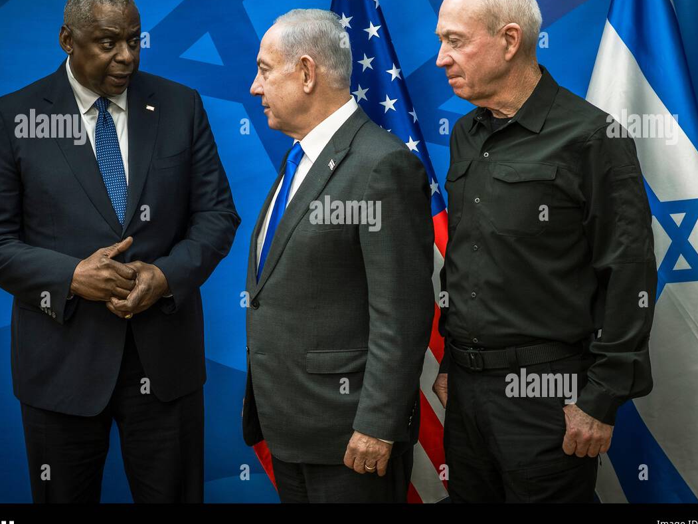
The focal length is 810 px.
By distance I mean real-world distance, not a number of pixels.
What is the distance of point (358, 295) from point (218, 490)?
1.85m

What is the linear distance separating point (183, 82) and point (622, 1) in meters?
1.81

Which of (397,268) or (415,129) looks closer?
(397,268)

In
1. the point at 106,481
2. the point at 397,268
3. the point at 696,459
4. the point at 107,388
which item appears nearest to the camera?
the point at 397,268

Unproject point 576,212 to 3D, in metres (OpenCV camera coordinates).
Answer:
(0.59, -0.13, 2.11)

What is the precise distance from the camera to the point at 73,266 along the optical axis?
2.34 meters

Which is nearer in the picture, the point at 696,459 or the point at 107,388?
the point at 107,388

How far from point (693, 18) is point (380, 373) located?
2187 millimetres

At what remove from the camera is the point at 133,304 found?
2.33 m

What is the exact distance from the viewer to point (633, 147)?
6.91 feet

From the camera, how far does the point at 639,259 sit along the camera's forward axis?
2054mm

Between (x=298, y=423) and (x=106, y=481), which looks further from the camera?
(x=106, y=481)

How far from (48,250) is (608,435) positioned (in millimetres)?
1641

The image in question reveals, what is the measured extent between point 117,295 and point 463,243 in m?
1.00

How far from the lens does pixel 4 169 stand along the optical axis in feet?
7.89

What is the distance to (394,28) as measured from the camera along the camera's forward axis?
3.42m

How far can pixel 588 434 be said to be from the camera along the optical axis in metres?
2.07

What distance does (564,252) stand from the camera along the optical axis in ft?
7.01

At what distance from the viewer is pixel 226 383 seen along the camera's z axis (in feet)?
11.8

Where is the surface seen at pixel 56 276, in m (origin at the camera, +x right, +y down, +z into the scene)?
(-0.84, 0.04, 2.33)

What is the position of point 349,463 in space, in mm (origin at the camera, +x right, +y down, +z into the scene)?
(0, 511, 2076)

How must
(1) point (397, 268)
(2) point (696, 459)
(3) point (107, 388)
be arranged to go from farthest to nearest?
(2) point (696, 459), (3) point (107, 388), (1) point (397, 268)

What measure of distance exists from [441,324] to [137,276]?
888 millimetres
